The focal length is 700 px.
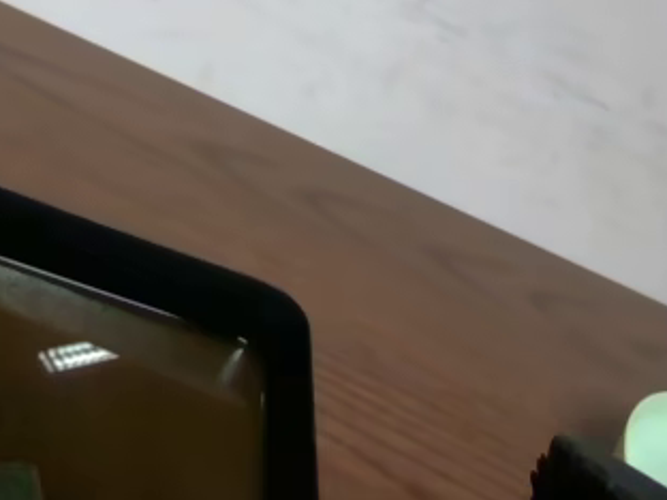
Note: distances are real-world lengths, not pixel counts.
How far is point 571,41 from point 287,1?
22.6cm

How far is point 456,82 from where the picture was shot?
581 mm

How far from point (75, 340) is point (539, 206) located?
46.1 cm

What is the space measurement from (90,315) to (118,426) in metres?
0.064

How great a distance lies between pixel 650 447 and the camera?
1.402ft

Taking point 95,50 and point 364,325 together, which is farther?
point 95,50

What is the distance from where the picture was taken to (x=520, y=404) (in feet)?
1.463

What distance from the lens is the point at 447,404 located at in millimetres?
410

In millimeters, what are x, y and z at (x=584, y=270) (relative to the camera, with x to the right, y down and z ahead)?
(227, 18, 668)

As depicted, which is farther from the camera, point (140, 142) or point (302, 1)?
point (302, 1)

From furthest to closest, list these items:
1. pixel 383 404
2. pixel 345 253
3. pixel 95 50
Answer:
pixel 95 50 > pixel 345 253 > pixel 383 404

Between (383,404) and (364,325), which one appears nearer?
(383,404)

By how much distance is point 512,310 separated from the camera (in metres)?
0.536

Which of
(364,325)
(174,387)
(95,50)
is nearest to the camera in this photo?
(174,387)

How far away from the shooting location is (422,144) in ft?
2.006

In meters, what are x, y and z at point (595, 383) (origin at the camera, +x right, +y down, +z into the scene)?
(0.180, 0.093, 0.512)

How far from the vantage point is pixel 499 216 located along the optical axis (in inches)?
25.71

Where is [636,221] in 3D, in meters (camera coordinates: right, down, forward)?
(0.269, -0.027, 0.659)

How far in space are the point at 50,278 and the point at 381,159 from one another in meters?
0.355

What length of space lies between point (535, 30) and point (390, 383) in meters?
0.320

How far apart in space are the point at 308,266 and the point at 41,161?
7.09 inches

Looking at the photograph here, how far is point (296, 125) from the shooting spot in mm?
600

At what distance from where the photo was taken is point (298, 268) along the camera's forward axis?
1.467 ft
